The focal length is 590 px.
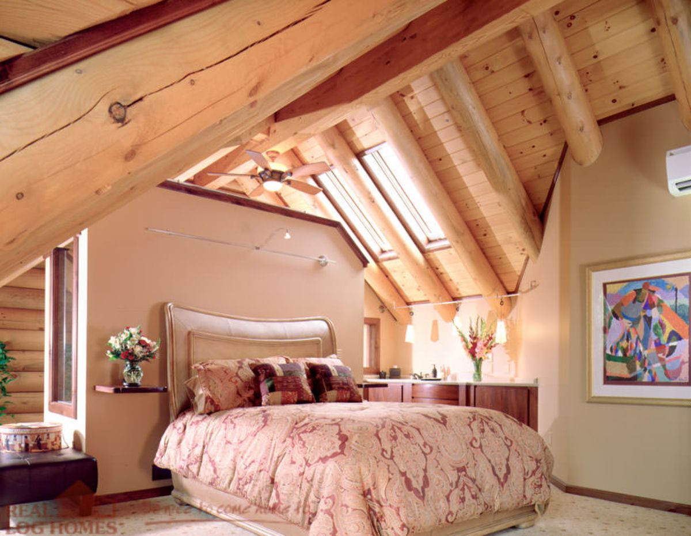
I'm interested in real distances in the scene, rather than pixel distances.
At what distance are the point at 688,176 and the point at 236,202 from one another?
338 cm

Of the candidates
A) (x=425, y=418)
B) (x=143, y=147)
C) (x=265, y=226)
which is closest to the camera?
(x=143, y=147)

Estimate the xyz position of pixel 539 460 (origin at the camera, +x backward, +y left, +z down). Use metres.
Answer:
(-3.64, -1.20, 1.19)

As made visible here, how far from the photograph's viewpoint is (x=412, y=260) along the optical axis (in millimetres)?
7016

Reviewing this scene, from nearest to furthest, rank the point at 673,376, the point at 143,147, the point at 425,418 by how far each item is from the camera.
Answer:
the point at 143,147 < the point at 425,418 < the point at 673,376

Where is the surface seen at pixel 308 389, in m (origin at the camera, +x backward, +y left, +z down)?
(-4.28, 0.27, 0.88)

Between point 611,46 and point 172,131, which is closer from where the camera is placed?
point 172,131

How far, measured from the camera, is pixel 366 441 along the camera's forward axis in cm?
285

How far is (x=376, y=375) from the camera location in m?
8.05

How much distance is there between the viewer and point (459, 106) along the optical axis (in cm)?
481

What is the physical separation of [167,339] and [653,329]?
11.7 feet

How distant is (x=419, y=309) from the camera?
312 inches

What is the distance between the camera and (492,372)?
6.88m

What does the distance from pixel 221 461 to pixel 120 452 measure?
1102mm

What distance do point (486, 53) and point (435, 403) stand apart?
392 cm

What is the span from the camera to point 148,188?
1.68 meters

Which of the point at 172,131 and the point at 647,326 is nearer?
the point at 172,131

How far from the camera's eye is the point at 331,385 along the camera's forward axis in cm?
445

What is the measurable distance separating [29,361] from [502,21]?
487cm

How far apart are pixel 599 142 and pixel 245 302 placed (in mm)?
3144

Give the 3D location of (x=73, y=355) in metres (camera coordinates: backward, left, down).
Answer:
(-4.20, 1.94, 0.62)

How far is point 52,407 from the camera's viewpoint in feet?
14.6
